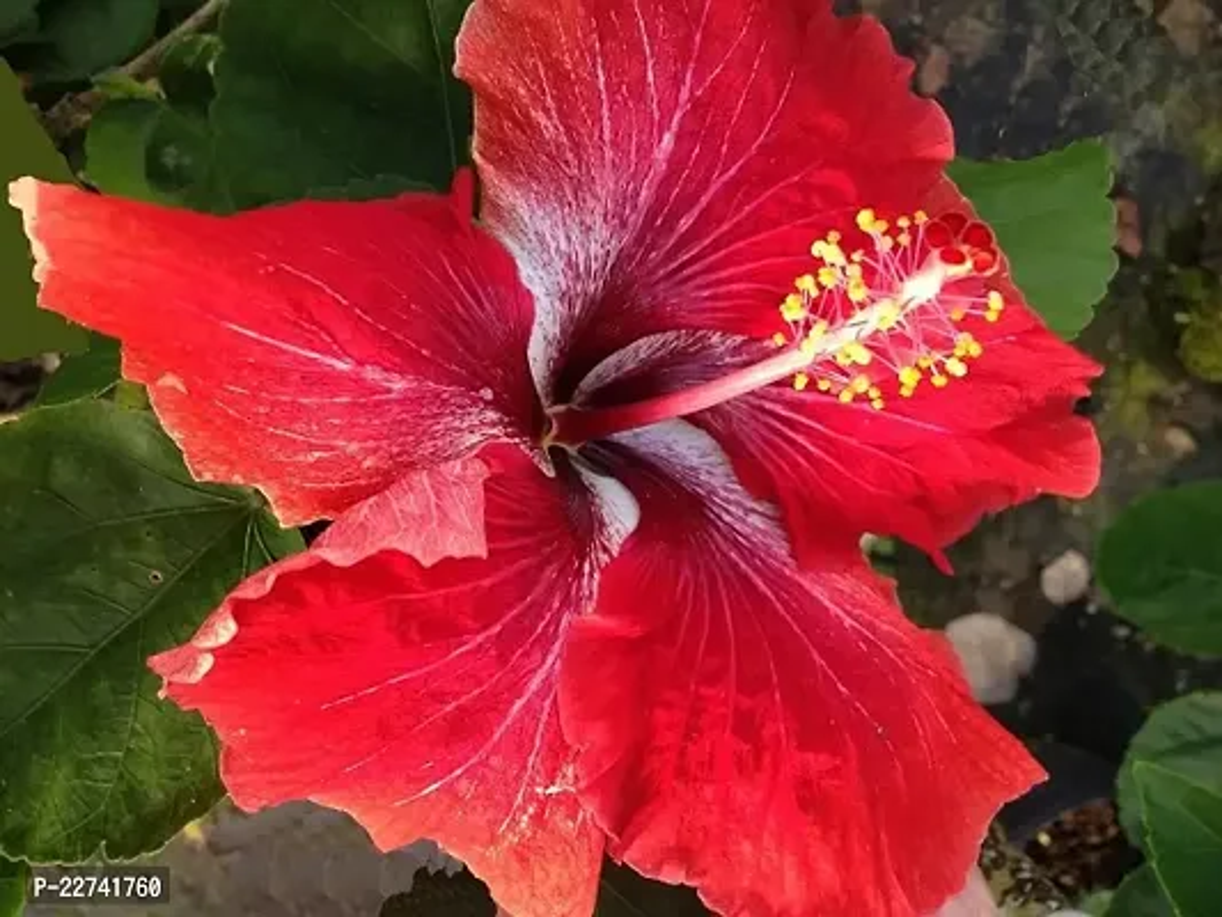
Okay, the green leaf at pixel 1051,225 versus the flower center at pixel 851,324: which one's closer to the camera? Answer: The flower center
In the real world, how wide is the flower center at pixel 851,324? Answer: 0.9in
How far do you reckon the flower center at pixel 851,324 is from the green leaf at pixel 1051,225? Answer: 3.8in
